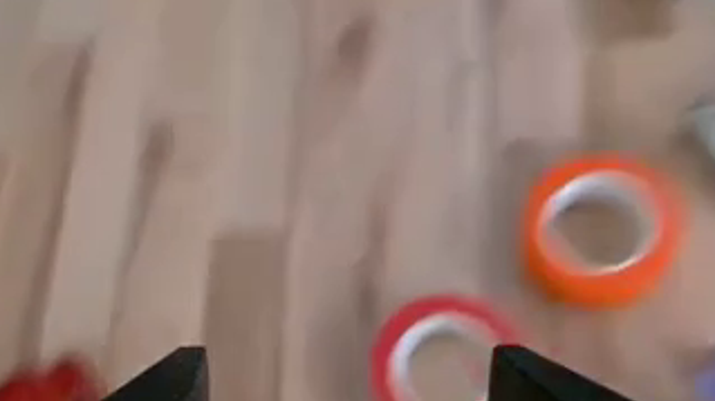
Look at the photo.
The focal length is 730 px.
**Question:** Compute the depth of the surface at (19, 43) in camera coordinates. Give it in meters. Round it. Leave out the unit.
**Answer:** 0.44

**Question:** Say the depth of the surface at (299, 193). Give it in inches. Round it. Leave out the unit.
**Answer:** 14

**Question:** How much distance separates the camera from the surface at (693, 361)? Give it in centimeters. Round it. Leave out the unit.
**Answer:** 30

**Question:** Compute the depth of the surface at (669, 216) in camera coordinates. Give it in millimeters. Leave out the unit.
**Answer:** 306

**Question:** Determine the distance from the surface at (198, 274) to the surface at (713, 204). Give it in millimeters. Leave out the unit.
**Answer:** 237

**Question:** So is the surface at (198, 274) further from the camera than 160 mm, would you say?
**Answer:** yep

